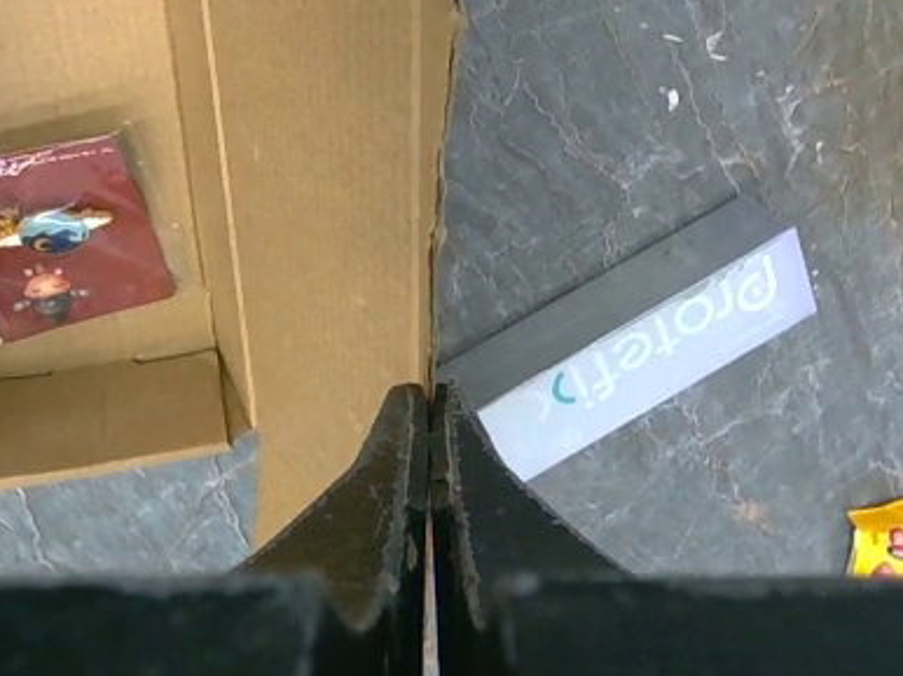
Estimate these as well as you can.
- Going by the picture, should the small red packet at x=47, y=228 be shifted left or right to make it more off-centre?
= left
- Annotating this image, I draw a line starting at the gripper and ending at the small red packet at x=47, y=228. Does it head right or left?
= left
